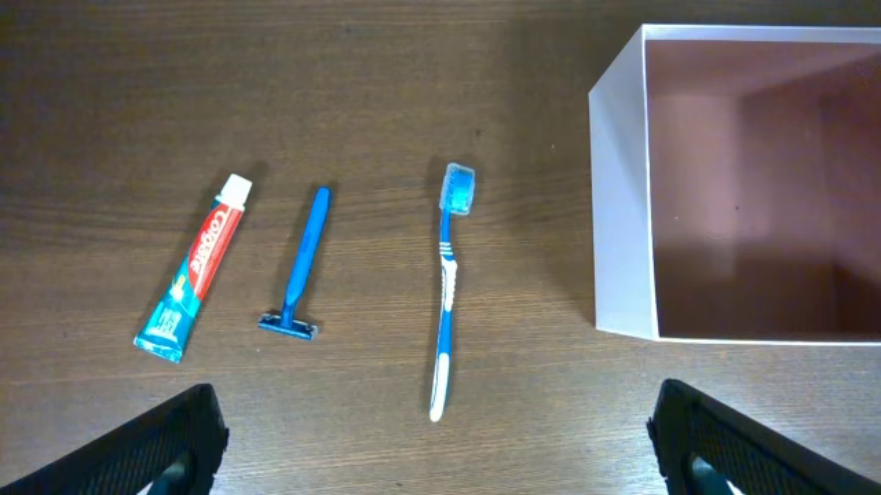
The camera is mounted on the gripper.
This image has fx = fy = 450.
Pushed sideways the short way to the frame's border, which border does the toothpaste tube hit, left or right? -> Left.
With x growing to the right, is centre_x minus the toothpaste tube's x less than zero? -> No.
